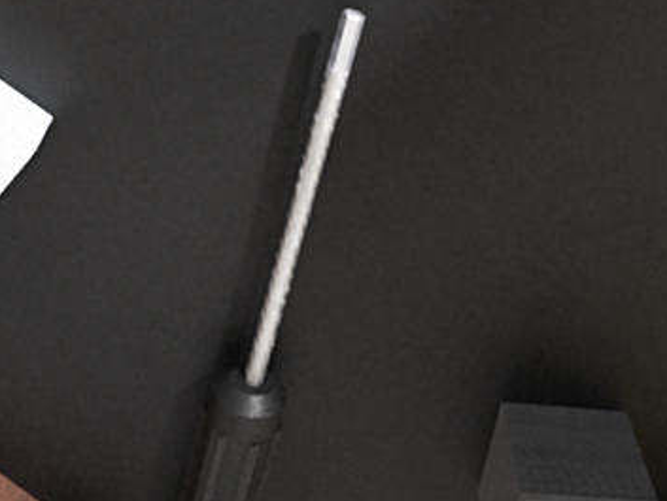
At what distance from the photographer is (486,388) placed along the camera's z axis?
0.22 metres

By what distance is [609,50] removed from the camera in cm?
17.3

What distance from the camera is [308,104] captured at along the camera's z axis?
17.9 centimetres

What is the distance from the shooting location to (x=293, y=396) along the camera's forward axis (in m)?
0.22

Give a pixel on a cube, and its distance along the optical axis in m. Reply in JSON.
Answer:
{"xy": [562, 498], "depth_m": 0.196}

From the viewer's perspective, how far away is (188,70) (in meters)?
0.18

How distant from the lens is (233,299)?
0.20 meters

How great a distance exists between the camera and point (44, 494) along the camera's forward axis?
0.766 feet

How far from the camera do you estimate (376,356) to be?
0.21 m

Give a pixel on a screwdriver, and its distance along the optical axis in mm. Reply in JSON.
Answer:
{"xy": [246, 401], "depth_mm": 200}
